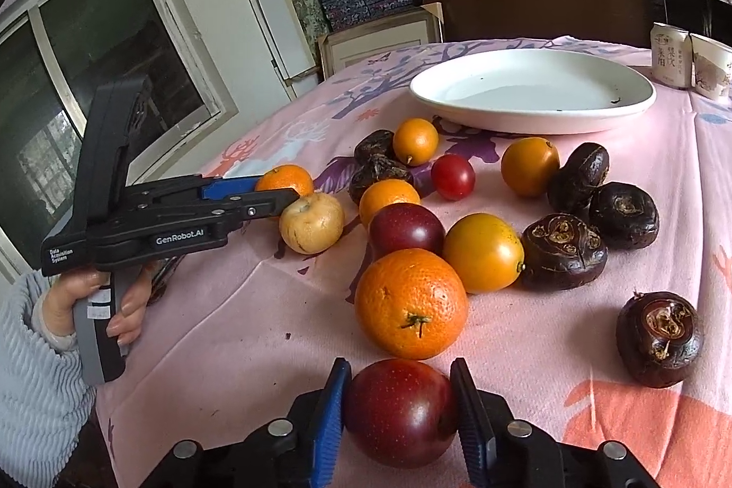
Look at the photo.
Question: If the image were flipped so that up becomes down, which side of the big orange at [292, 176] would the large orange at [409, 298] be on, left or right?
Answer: Right.

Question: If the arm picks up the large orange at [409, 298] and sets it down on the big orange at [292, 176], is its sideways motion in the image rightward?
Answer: No.

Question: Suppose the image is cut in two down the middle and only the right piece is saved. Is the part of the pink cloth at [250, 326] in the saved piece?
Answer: No.

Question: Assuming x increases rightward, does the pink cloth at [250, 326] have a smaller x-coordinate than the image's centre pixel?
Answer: Yes.

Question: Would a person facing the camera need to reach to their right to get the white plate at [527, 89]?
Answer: No.

